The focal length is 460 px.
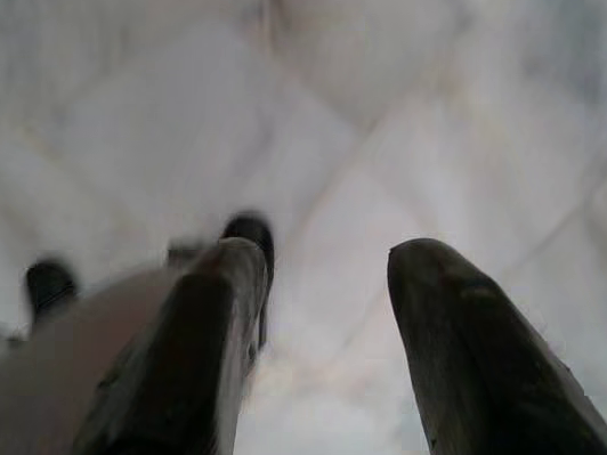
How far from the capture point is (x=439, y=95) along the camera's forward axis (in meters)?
0.60

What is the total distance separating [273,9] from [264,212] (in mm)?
259

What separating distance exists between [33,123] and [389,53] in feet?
1.55

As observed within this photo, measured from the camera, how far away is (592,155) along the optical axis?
621 millimetres

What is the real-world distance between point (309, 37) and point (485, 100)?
245 mm

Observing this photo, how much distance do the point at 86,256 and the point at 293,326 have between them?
11.74 inches

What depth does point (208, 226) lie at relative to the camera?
0.61m

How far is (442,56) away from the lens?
23.57 inches

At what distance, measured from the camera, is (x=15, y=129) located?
1.928 ft

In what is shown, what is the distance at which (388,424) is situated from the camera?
660mm

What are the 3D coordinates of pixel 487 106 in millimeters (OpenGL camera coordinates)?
(244, 160, -609)

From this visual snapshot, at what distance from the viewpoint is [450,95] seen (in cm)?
60.5

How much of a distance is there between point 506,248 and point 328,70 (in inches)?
13.35

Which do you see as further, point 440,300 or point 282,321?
point 282,321

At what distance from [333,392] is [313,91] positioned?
1.358ft

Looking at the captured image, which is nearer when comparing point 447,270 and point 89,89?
point 447,270

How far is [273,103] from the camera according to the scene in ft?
1.95

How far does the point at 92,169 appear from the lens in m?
0.60

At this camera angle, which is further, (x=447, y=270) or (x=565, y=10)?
(x=565, y=10)

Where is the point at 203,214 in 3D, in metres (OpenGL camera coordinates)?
(-0.133, 0.017, -0.612)

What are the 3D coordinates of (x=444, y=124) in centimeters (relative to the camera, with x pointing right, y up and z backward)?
(18.6, 13.6, -60.9)
